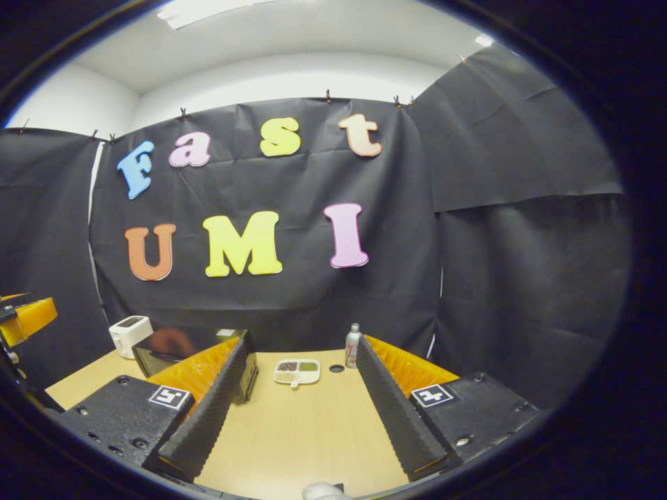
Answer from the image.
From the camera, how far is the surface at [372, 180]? From the lens, the surface at [372, 180] is about 94.2 centimetres away.
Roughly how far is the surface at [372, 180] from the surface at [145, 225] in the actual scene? The Euclidean distance from the surface at [372, 180] to the surface at [145, 225] measures 113.0 centimetres.
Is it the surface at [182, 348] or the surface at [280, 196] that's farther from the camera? Looking at the surface at [182, 348] and the surface at [280, 196], the one further back is the surface at [280, 196].
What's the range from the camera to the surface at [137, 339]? In this image, the depth of the surface at [137, 339] is roughly 55.9 centimetres.
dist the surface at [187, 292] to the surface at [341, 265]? The distance from the surface at [187, 292] to the surface at [341, 265] is 70.5 centimetres.
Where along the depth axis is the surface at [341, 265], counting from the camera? The camera's distance to the surface at [341, 265] comes out to 92.0 centimetres.
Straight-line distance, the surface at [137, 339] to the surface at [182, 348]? The surface at [137, 339] and the surface at [182, 348] are 38.5 centimetres apart.
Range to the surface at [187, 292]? The camera is separated from the surface at [187, 292] by 82.0 centimetres.
